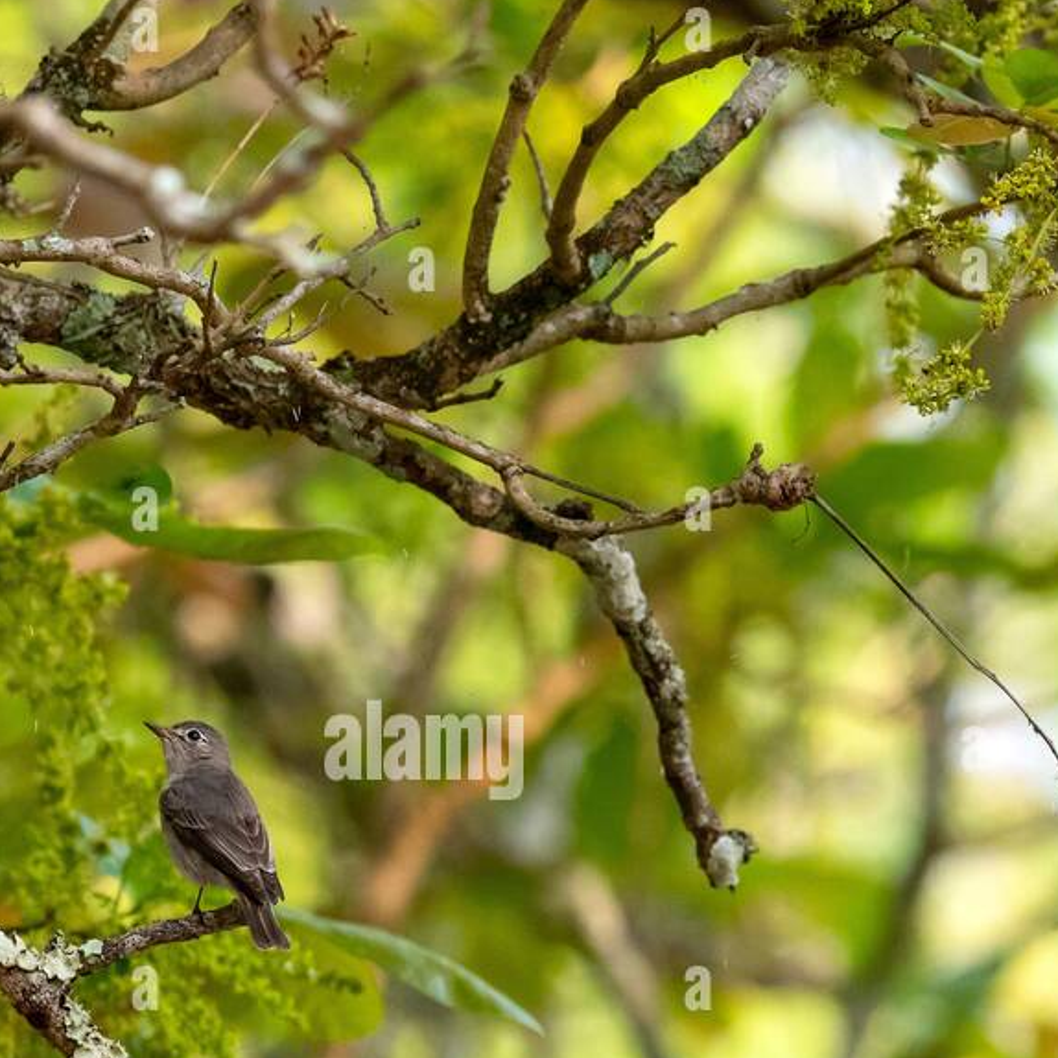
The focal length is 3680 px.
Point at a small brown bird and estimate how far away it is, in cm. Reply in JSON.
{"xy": [216, 828], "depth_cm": 190.1}
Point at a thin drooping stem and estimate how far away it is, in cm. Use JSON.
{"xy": [1016, 706], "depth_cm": 179.0}
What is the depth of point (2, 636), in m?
1.986
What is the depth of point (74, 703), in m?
2.010
